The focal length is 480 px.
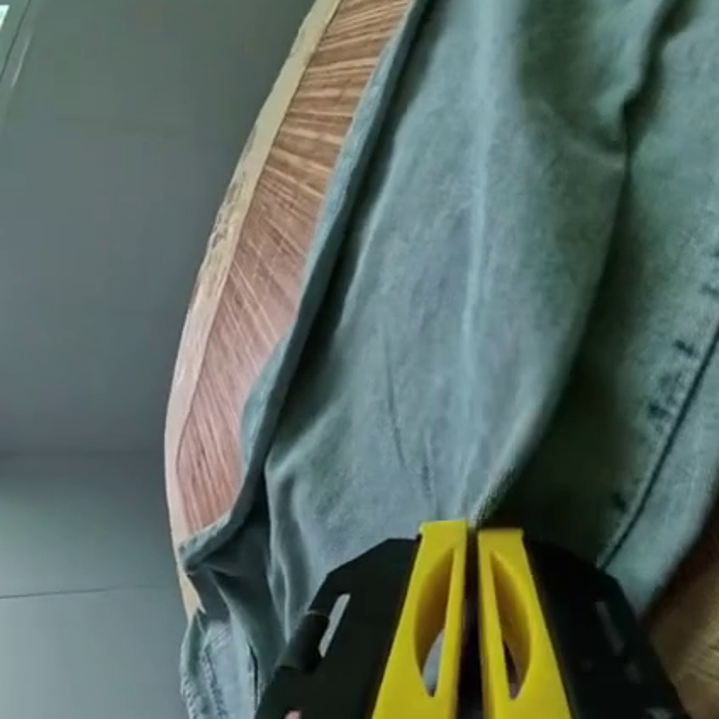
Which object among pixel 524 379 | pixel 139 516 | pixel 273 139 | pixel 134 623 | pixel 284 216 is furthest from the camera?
pixel 139 516

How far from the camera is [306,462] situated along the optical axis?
0.298 m

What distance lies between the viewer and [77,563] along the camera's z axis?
1189 mm

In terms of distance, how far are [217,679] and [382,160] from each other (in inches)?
18.76

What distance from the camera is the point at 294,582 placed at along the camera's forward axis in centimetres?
29.2

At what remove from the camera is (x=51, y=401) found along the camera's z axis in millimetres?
1436

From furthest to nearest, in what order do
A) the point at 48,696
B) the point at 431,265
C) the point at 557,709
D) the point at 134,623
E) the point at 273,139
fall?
the point at 134,623
the point at 48,696
the point at 273,139
the point at 431,265
the point at 557,709

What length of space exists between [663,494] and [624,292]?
0.218 feet

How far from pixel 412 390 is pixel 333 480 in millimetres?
79

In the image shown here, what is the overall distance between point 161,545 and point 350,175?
4.457 feet

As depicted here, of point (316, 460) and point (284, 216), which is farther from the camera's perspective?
point (284, 216)

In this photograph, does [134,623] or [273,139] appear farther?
[134,623]

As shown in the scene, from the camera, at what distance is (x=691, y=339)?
0.118m

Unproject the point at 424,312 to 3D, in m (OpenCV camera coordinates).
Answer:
(0.032, -0.024, 0.245)

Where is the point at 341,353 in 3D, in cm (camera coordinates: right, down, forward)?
(-1.1, -0.4, 30.3)

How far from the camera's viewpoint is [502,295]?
16.1 cm

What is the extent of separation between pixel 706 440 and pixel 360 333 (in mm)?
208

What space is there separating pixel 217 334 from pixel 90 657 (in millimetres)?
904

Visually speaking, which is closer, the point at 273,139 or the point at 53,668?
the point at 273,139

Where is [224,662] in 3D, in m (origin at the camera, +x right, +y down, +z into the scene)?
(-0.148, 0.282, 0.404)

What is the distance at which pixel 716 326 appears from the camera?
11.2cm

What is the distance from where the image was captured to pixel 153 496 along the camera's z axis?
1.518m

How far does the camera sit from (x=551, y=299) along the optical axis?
0.145 m
